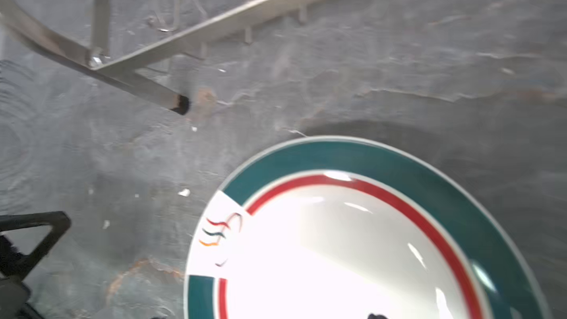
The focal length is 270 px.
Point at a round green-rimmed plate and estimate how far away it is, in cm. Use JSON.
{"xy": [339, 232], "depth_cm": 17.0}
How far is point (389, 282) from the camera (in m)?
0.15
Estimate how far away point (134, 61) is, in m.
0.16
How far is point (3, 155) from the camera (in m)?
0.43
